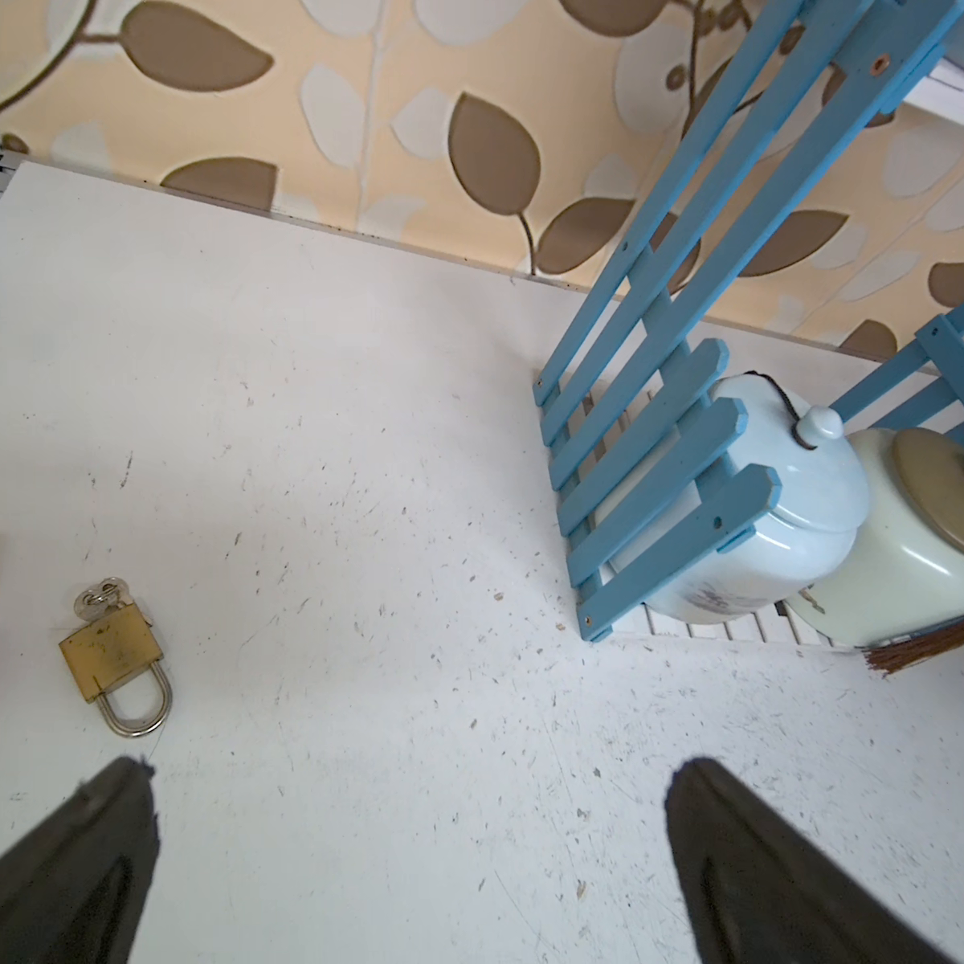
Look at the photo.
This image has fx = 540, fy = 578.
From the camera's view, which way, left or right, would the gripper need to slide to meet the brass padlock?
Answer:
left
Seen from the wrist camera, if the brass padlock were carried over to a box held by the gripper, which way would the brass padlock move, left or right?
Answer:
right
